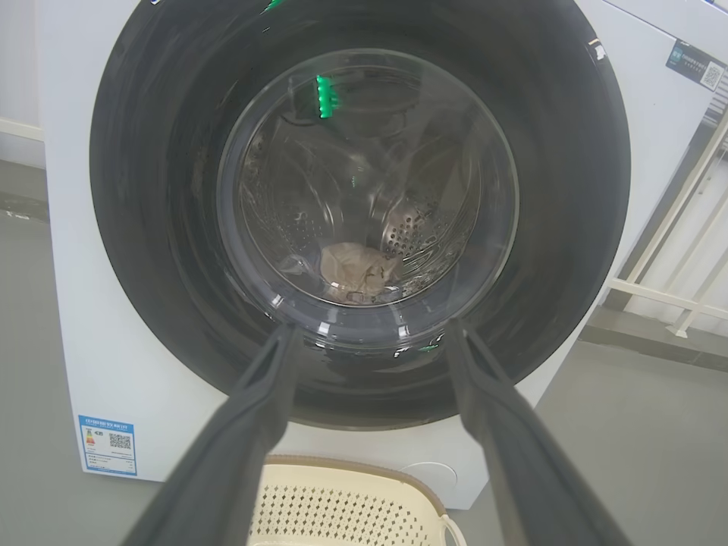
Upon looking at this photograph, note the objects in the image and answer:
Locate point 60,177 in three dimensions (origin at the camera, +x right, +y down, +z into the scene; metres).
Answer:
(-0.266, -0.084, 0.327)

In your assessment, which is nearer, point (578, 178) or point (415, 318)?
point (578, 178)

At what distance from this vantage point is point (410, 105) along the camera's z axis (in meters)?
0.323

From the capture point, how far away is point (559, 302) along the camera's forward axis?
355 mm

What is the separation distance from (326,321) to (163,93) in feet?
0.870

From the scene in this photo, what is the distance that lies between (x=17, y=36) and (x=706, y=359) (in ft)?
7.104

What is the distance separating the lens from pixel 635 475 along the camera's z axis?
0.736 meters

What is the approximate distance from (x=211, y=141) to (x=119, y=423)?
369 mm

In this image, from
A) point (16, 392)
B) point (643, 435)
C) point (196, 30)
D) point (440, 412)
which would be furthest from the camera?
point (643, 435)

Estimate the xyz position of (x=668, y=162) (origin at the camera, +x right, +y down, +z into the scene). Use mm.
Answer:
(303, -110, 343)

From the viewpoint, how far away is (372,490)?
1.592ft

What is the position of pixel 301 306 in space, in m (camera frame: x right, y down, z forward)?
(-0.069, 0.038, 0.418)

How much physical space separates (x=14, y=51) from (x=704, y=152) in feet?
5.852

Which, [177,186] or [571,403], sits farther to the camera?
[571,403]

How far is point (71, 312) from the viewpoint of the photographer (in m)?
0.388

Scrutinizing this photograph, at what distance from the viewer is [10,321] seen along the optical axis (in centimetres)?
71.0

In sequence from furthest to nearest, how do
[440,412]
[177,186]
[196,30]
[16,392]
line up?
[16,392] > [440,412] > [177,186] > [196,30]

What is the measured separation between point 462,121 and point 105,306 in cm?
39.4

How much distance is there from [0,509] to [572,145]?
29.71 inches

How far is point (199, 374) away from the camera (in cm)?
39.1

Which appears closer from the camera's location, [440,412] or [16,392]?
[440,412]

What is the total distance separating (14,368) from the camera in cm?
62.9

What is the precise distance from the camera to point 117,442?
0.477 metres
